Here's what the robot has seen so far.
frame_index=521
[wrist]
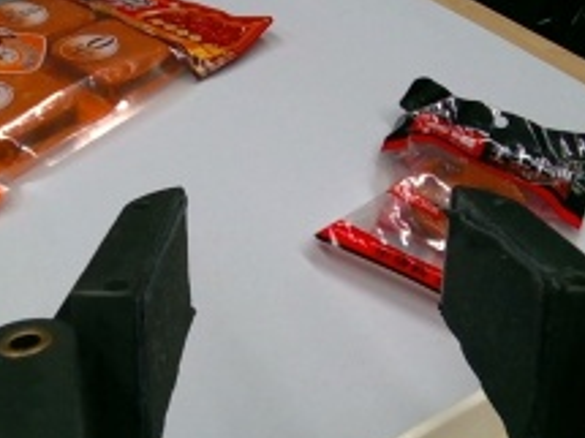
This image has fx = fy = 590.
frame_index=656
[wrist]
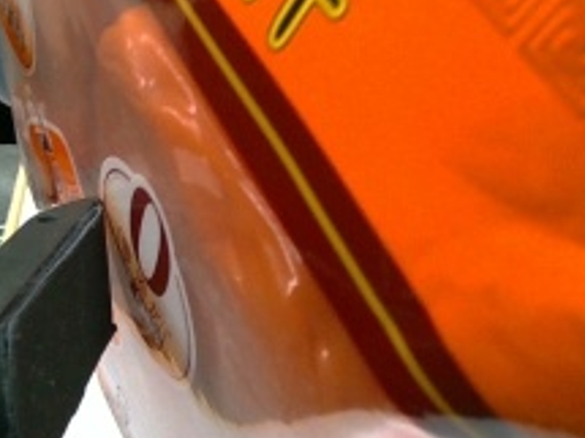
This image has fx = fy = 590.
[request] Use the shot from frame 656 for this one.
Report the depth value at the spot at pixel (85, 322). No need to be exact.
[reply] 4 in
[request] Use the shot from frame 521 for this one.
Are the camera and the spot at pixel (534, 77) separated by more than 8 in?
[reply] yes
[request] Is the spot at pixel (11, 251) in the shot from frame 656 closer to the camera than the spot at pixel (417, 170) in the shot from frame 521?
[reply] yes
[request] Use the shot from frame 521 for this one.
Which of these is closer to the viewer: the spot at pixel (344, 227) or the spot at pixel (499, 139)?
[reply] the spot at pixel (344, 227)
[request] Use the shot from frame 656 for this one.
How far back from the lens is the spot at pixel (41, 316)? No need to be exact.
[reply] 3 in
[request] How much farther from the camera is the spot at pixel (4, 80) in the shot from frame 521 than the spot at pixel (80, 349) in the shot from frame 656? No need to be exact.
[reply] 9 in
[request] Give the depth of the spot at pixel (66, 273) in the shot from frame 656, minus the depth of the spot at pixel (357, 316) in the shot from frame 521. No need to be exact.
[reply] -7 in
